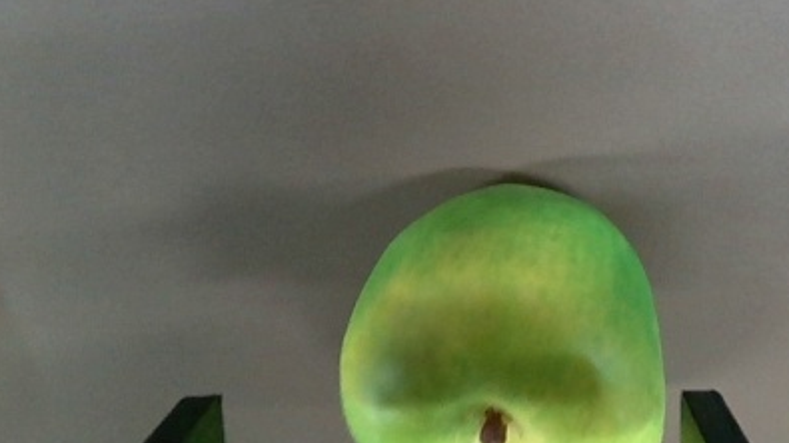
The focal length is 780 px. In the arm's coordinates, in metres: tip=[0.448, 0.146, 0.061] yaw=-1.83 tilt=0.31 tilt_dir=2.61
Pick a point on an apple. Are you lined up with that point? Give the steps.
Apple: pixel (500, 388)
Where the gripper would land: (454, 400)
Gap right in the picture ≈ 0.010 m
Gap up in the picture ≈ 0.004 m
Picture right, in the arm's axes = (cos(yaw), sin(yaw)) = (cos(-1.83), sin(-1.83)) = (-0.256, -0.967)
Picture up, in the arm's axes = (-sin(yaw), cos(yaw)) = (0.967, -0.256)
Move = gap right * picture right + gap up * picture up = 0.010 * (-0.256, -0.967) + 0.004 * (0.967, -0.256) = (0.001, -0.011) m
Target = tip + move = (0.448, 0.146) + (0.001, -0.011) = (0.449, 0.135) m
Distance to move = sqrt(0.001^2 + (-0.011)^2) = 0.011 m
Lined up (within 0.02 m)? 0.011 < 0.02, so yes
